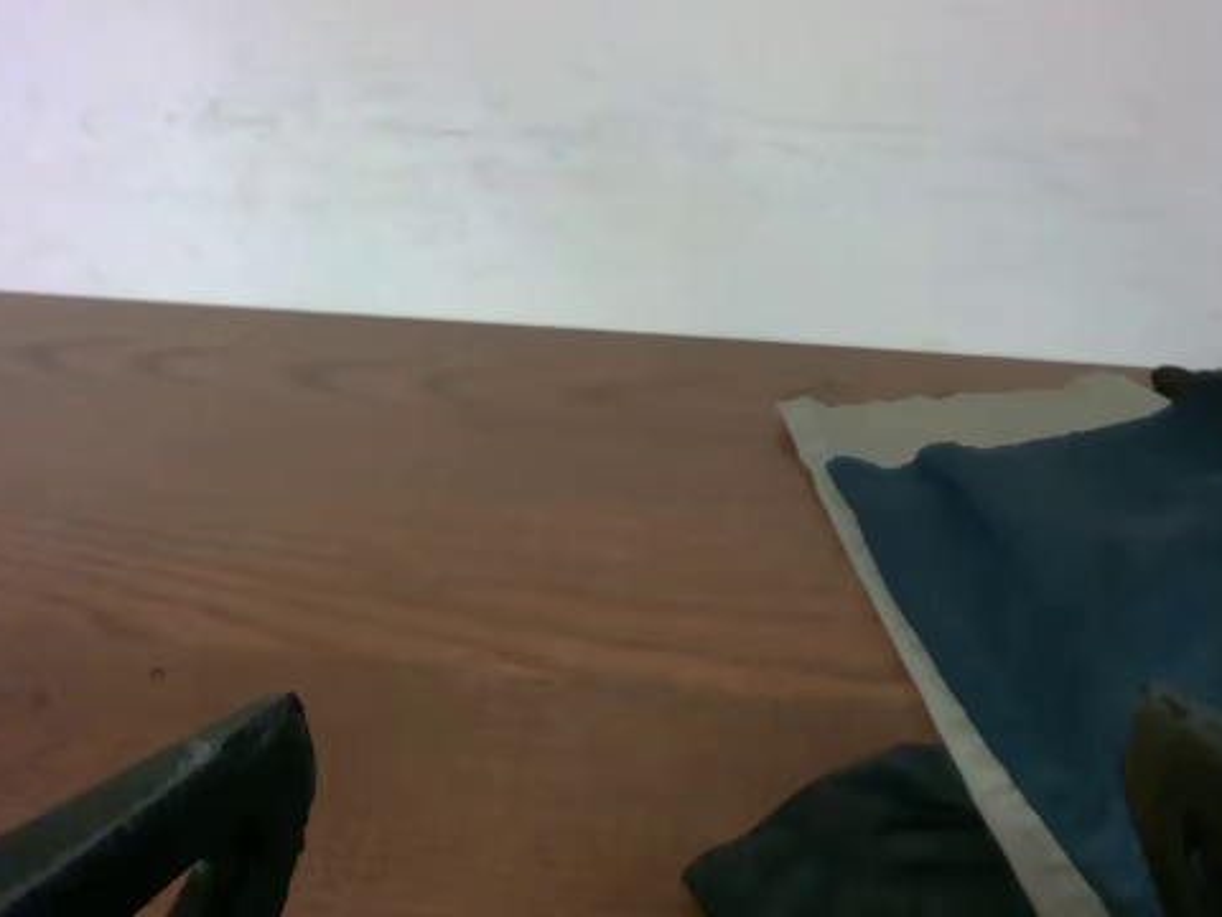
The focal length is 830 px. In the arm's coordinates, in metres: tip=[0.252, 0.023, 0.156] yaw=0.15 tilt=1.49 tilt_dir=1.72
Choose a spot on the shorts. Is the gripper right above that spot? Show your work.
Shorts: at (1177, 561)
Where the gripper would land: below the picture
Error right in the picture ≈ 0.202 m
Error up in the picture ≈ 0.223 m
Picture right, in the arm's axes = (cos(yaw), sin(yaw)) = (cos(0.15), sin(0.15)) = (0.989, 0.149)
Picture up, in the arm's axes = (-sin(yaw), cos(yaw)) = (-0.149, 0.989)
Move = error right · picture right + error up · picture up = 0.202 · (0.989, 0.149) + 0.223 · (-0.149, 0.989) = (0.167, 0.251) m
Target = tip + move = (0.252, 0.023) + (0.167, 0.251) = (0.419, 0.274) m
Distance to move = √(0.167² + 0.251²) = 0.301 m
Lined up (within 0.02 m)? 0.301 ≥ 0.02, so no
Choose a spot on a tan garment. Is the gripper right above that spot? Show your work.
Tan garment: at (922, 419)
Where the gripper would land: below the picture
Error right in the picture ≈ 0.124 m
Error up in the picture ≈ 0.373 m
Picture right, in the arm's axes = (cos(yaw), sin(yaw)) = (cos(0.15), sin(0.15)) = (0.989, 0.149)
Picture up, in the arm's axes = (-sin(yaw), cos(yaw)) = (-0.149, 0.989)
Move = error right · picture right + error up · picture up = 0.124 · (0.989, 0.149) + 0.373 · (-0.149, 0.989) = (0.067, 0.387) m
Target = tip + move = (0.252, 0.023) + (0.067, 0.387) = (0.319, 0.410) m
Distance to move = √(0.067² + 0.387²) = 0.393 m
Lined up (within 0.02 m)? 0.393 ≥ 0.02, so no
